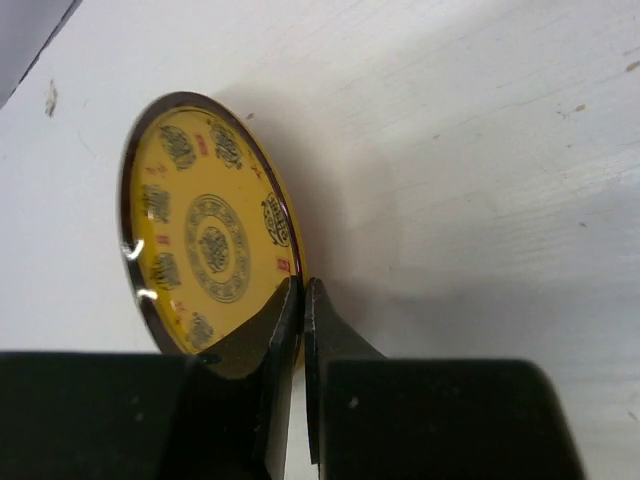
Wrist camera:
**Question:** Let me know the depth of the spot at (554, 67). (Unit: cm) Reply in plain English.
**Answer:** The camera sees the spot at (554, 67) at a depth of 12.3 cm.

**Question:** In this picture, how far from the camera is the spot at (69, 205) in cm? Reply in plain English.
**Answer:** The camera sees the spot at (69, 205) at a depth of 33.8 cm.

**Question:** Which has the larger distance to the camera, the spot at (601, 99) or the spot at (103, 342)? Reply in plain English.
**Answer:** From the camera's viewpoint, the farther of the spot at (601, 99) and the spot at (103, 342) is the spot at (103, 342).

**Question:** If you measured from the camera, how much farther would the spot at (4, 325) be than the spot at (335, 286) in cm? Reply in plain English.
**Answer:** Measured from the camera, the spot at (4, 325) sits behind the spot at (335, 286) by 27.0 cm.

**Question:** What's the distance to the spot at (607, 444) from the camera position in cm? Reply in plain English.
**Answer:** The depth at the spot at (607, 444) is 11.4 cm.

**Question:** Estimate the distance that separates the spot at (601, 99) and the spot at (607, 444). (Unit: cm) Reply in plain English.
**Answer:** The real-world distance between the spot at (601, 99) and the spot at (607, 444) is approximately 10.2 cm.

